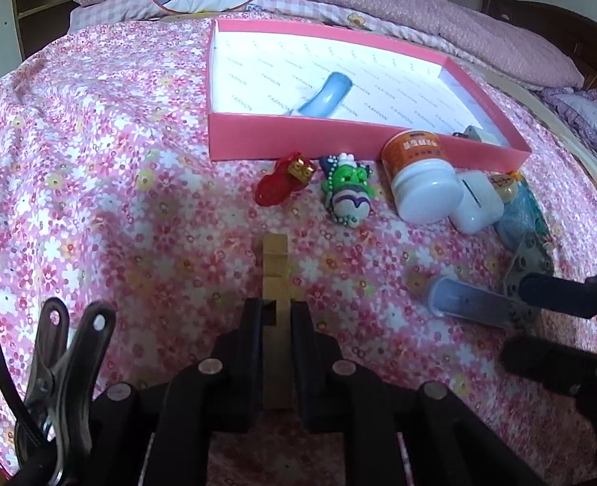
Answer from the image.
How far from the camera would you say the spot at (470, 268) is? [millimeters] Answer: 159
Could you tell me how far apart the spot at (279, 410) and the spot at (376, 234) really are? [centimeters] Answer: 10.0
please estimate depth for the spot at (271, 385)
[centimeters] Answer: 10.5
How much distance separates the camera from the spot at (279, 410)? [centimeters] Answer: 10.1
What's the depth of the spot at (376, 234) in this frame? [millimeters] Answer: 157
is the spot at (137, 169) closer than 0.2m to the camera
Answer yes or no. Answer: Yes.
